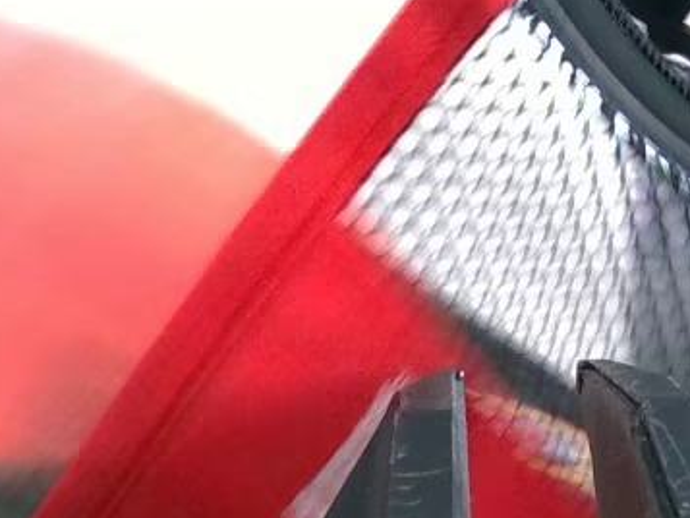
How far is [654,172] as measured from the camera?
13.7cm

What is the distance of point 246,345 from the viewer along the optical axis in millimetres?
106

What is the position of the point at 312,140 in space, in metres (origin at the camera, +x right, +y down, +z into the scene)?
(-0.004, -0.015, 0.102)

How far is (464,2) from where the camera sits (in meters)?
0.10

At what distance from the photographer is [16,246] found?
0.598ft

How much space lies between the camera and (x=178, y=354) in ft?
0.34

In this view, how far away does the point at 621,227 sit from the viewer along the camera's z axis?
5.54 inches

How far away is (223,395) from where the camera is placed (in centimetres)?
10.6

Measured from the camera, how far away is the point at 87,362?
0.17 m

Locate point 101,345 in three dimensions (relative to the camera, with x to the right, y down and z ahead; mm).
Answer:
(-51, 18, 168)

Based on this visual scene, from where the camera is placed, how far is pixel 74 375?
161 millimetres

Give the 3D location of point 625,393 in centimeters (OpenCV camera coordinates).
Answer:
(3.1, 1.5, 8.2)
